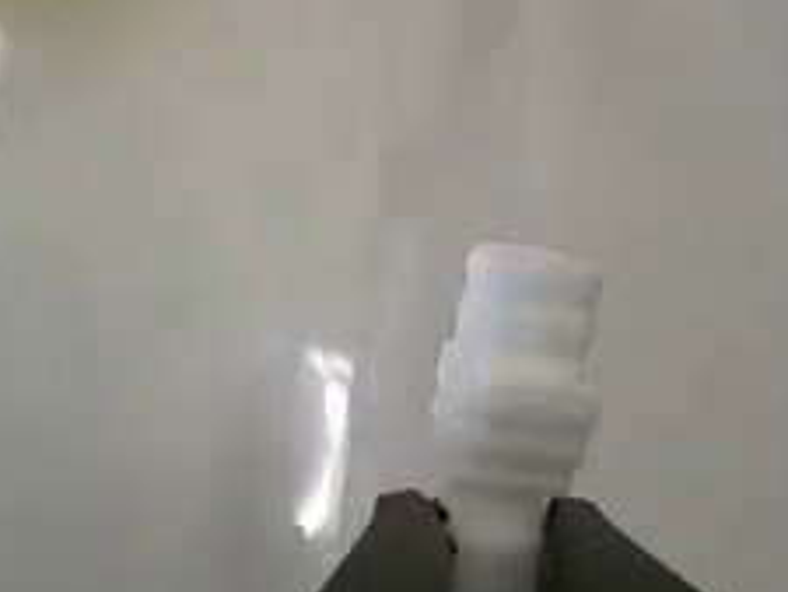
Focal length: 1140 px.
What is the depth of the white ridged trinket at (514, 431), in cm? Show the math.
Actual size ≈ 1.5 cm
Opposite edges: (435, 429), (592, 433)
Size in the image = √((592 − 435)² + (433 − 429)²) = 157 px
Distance = focal length × actual size ÷ size in the image = 1140 × 1.5 ÷ 157 = 10.9 cm
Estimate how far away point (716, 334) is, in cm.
22.3
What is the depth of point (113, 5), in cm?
20.8
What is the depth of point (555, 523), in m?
0.099
